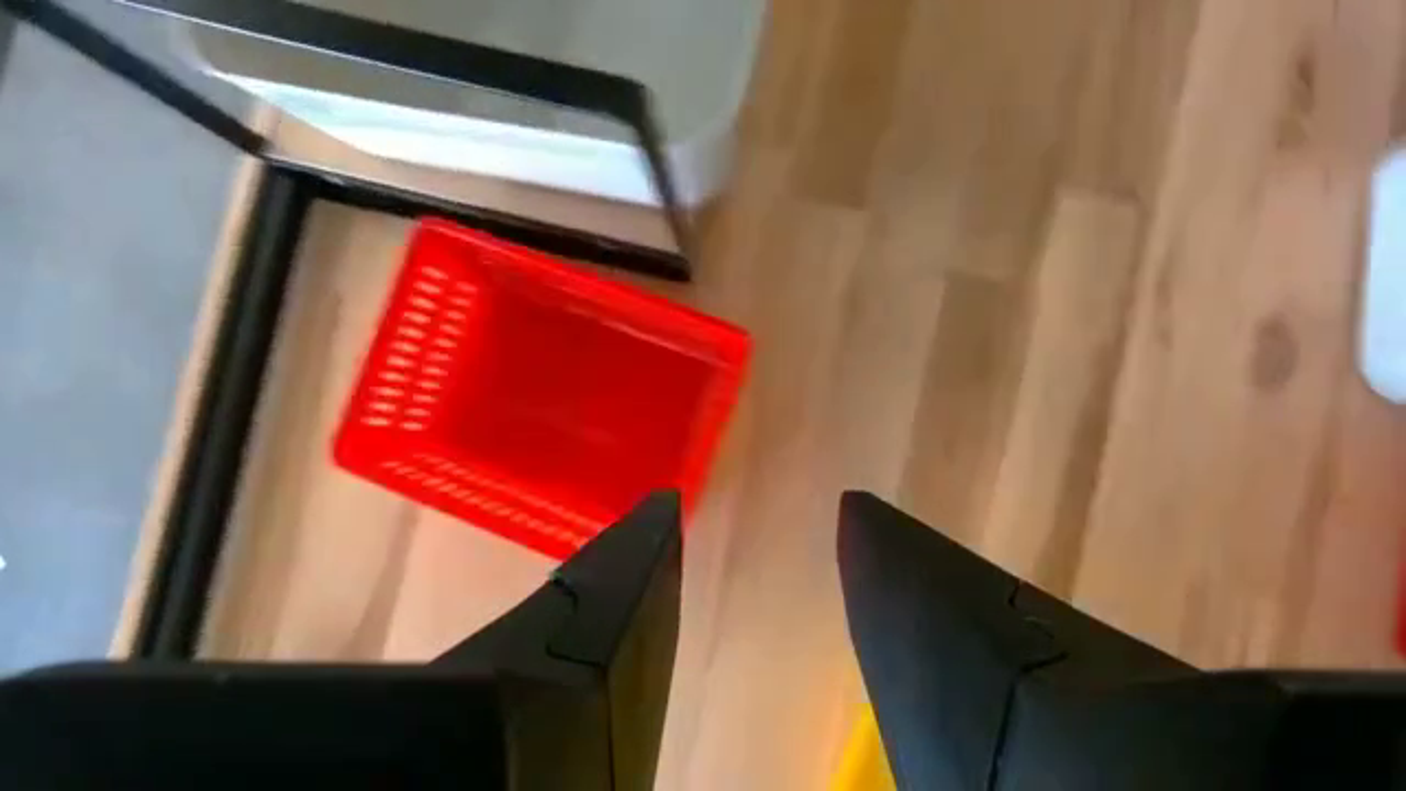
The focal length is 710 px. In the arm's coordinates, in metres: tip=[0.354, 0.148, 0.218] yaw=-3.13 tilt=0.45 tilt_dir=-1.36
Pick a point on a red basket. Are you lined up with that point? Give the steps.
Red basket: at (543, 396)
Spot straight below the gripper: (779, 486)
Error right in the image ≈ -0.115 m
Error up in the image ≈ 0.043 m
Image right, in the arm's axes = (cos(yaw), sin(yaw)) = (cos(-3.13), sin(-3.13)) = (-1.000, -0.012)
Image up, in the arm's axes = (-sin(yaw), cos(yaw)) = (0.012, -1.000)
Move = error right × image right + error up × image up = -0.115 × (-1.000, -0.012) + 0.043 × (0.012, -1.000) = (0.116, -0.042) m
Goal = tip + move = (0.354, 0.148) + (0.116, -0.042) = (0.470, 0.106) m
Distance to move = √(0.116² + (-0.042)²) = 0.123 m
Lined up (within 0.02 m)? 0.123 ≥ 0.02, so no
